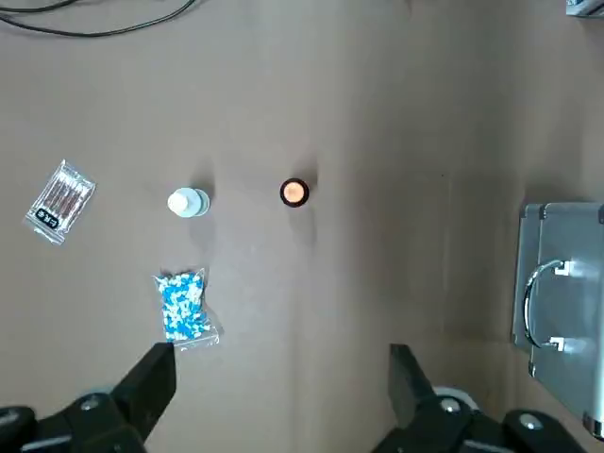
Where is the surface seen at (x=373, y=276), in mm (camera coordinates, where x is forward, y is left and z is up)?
(635, -121, -77)

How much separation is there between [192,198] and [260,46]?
282 mm

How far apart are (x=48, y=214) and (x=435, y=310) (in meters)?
0.692

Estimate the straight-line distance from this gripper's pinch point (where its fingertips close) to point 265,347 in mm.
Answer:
514

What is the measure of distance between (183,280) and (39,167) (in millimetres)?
315

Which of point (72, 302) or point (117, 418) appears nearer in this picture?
point (117, 418)

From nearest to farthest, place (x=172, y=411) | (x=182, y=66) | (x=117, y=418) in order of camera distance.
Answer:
(x=117, y=418)
(x=182, y=66)
(x=172, y=411)

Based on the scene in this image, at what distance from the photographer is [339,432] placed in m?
0.654

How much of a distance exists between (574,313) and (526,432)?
436 millimetres

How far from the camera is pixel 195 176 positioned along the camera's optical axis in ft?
2.041

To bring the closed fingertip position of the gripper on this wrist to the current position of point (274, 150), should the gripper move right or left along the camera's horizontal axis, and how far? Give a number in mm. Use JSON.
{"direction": "left", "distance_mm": 42}

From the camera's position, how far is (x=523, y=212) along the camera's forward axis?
622mm

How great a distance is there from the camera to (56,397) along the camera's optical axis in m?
0.648

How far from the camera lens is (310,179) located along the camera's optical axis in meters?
0.623

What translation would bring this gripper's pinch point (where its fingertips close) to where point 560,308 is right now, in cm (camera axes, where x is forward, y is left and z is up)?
(29.8, -32.9, -4.5)

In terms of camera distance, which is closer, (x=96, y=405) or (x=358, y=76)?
(x=96, y=405)

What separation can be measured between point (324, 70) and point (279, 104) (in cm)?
9.3

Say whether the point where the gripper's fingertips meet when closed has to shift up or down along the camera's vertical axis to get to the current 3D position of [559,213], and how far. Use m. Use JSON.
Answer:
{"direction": "up", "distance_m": 0.074}

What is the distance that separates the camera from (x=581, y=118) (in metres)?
0.617

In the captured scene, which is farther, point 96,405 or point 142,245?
point 142,245

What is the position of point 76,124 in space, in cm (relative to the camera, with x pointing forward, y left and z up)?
(61.5, 38.4, 18.3)

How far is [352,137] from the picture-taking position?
61.8cm

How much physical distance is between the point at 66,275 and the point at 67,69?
350mm

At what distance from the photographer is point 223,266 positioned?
63.3 centimetres

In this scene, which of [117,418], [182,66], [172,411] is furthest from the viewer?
[172,411]

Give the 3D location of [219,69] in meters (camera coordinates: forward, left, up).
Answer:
(0.610, 0.141, 0.272)

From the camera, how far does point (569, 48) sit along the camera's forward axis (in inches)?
23.97
